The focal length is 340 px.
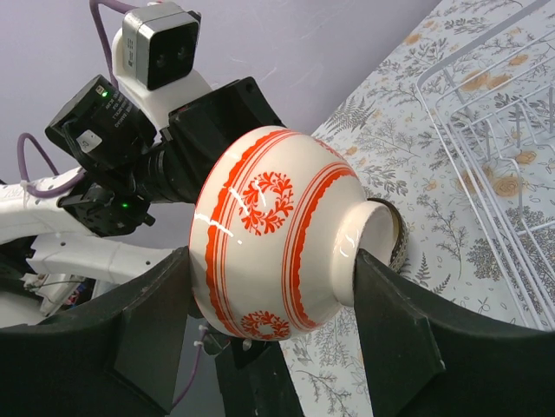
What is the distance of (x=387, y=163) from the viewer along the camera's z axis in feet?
1.73

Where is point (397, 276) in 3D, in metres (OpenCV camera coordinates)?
(0.038, 0.020, 0.106)

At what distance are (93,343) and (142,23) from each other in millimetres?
192

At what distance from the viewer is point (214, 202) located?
5.42 inches

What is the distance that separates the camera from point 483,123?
0.44 metres

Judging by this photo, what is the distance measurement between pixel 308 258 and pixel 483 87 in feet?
1.58

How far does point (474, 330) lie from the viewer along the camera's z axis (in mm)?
63

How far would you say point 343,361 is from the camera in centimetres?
40.0

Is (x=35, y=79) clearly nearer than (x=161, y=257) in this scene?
No

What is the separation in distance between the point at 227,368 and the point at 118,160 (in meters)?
0.39

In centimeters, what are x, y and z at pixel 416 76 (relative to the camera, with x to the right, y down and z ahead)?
(24.3, -23.6, 59.2)

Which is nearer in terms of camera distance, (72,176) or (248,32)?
(72,176)

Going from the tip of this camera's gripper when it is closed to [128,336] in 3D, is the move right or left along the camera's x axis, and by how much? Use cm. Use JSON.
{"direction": "left", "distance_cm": 3.3}

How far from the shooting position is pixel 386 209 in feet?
0.51

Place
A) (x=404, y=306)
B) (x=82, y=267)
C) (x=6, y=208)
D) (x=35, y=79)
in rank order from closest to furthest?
(x=404, y=306)
(x=6, y=208)
(x=82, y=267)
(x=35, y=79)

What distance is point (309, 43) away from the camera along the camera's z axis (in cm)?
68.3

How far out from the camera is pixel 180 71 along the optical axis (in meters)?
0.23

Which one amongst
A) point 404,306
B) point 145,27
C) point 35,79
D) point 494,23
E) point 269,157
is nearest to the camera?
point 404,306

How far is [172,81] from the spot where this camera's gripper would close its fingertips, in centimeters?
15.5

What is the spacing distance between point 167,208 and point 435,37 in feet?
2.14

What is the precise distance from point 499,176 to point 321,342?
0.959 ft

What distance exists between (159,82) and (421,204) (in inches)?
13.84

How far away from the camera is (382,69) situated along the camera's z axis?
0.68 metres

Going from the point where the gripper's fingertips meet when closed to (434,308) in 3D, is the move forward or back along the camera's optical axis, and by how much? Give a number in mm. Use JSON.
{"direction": "back", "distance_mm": 68}

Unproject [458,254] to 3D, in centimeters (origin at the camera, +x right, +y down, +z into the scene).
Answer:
(20.0, 4.6, 37.5)

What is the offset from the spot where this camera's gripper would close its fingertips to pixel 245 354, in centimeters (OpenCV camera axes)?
(-4.7, 19.6, 36.7)

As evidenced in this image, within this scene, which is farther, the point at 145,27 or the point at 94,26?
the point at 94,26
